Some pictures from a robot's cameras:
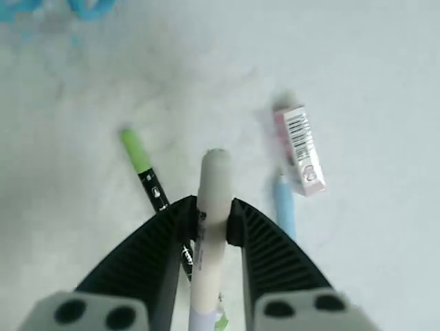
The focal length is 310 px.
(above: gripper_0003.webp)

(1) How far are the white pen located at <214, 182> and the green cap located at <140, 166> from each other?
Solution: 7.7 cm
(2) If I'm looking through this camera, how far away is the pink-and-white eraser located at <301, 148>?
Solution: 20.0 cm
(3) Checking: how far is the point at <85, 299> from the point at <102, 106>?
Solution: 12.9 cm
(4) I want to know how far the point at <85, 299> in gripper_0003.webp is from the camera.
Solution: 7.7 cm
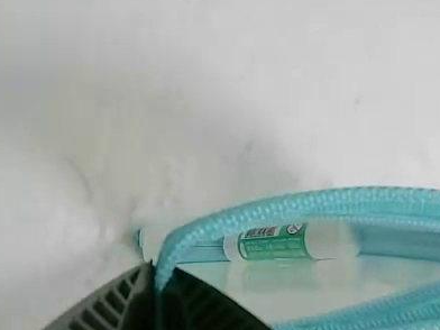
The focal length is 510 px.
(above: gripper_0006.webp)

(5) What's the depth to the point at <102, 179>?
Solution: 29.6 cm
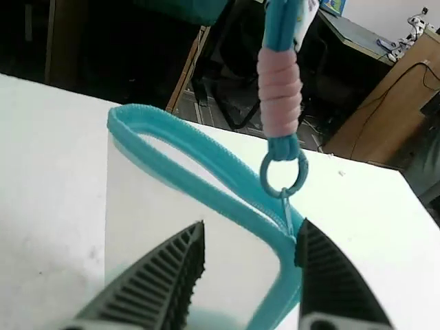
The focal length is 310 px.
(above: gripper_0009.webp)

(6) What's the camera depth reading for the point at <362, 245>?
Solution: 43.5 cm
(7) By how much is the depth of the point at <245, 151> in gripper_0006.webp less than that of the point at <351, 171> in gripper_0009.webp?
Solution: 23.7 cm
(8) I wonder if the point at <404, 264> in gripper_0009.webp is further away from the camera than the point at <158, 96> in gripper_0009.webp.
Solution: No
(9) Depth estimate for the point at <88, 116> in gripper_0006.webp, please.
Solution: 30.2 cm
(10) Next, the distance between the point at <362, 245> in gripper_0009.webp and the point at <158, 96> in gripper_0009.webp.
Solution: 89.9 cm
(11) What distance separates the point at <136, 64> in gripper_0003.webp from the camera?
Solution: 18.2 cm
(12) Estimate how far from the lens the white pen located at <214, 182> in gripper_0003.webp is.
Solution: 12.4 cm
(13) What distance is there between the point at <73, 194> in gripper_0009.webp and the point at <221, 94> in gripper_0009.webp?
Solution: 182.0 cm
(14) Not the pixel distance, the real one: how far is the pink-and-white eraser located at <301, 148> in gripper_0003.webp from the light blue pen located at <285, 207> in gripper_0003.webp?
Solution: 4.2 cm
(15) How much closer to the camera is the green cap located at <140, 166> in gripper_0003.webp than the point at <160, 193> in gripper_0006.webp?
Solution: 11.2 cm
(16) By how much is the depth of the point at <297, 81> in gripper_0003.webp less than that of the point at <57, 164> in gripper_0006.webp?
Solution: 8.9 cm
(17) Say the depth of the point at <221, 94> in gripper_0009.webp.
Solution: 208.1 cm
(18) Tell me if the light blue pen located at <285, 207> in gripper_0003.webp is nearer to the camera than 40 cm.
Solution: Yes
